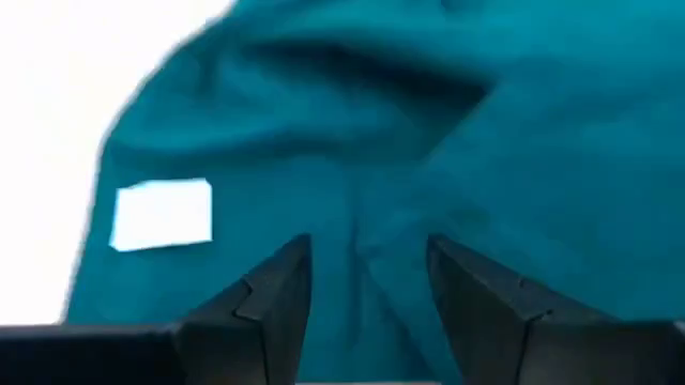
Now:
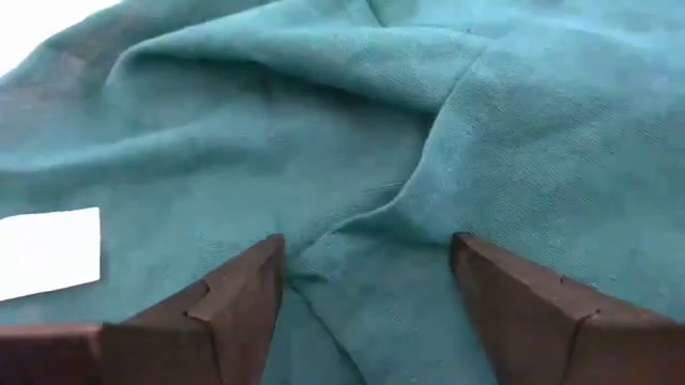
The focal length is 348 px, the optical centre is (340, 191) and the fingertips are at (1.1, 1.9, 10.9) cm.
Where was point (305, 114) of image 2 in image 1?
[379, 104]
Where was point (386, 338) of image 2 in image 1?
[427, 310]
